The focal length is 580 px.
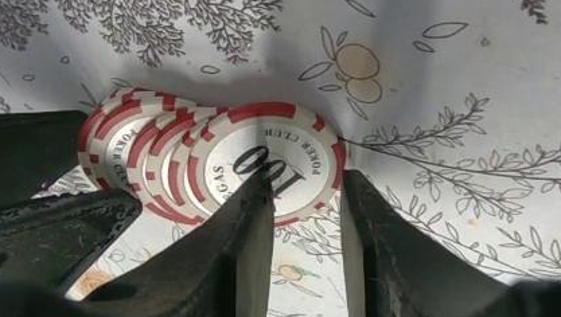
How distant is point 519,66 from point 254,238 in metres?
0.063

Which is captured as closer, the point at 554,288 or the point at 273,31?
the point at 554,288

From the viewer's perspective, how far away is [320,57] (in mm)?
133

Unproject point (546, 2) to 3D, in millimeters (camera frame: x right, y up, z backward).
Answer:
(49, 29, -103)

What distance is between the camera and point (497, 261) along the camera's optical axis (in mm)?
156

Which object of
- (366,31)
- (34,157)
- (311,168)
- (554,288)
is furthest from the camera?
(34,157)

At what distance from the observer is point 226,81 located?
151 millimetres

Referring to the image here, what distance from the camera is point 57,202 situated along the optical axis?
0.154 metres

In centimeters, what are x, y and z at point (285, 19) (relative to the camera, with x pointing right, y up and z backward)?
(0.1, 3.2, -13.0)

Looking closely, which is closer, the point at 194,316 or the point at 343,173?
the point at 194,316

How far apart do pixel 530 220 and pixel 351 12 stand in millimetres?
68

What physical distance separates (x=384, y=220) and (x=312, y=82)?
1.87 inches

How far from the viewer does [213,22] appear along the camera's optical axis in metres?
0.139

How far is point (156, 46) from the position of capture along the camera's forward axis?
153 millimetres

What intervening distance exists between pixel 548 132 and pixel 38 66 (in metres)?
0.146

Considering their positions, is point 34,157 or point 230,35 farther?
point 34,157

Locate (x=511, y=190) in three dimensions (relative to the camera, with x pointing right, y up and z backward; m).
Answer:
(0.055, -0.007, -0.137)

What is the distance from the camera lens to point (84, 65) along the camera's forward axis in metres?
0.170

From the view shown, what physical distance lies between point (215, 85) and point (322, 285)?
8.2 cm

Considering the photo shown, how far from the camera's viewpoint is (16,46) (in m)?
0.177

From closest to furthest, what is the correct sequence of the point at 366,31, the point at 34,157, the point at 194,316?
1. the point at 194,316
2. the point at 366,31
3. the point at 34,157

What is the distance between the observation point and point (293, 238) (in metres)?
0.187

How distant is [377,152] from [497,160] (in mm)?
29
